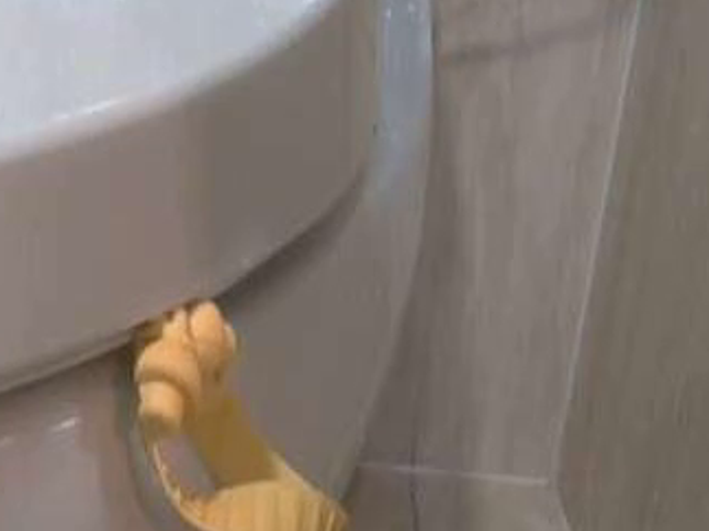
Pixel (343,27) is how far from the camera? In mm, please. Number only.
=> 255
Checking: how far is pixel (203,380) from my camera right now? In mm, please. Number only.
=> 189
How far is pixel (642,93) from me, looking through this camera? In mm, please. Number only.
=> 775
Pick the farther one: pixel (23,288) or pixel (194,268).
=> pixel (194,268)
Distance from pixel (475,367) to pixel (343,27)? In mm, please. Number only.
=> 663
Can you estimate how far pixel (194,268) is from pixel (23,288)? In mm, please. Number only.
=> 50
